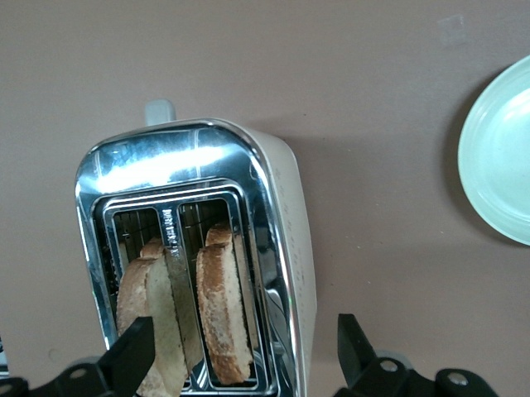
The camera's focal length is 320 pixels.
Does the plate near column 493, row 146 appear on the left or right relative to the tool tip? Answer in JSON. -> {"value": "right"}
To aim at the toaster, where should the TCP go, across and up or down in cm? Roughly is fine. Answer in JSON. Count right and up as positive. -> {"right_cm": -6, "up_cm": 7}
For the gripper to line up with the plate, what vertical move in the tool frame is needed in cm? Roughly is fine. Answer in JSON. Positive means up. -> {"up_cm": 10}
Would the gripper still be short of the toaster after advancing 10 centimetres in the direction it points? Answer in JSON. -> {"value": false}
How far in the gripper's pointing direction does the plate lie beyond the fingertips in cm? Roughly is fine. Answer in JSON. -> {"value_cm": 17}
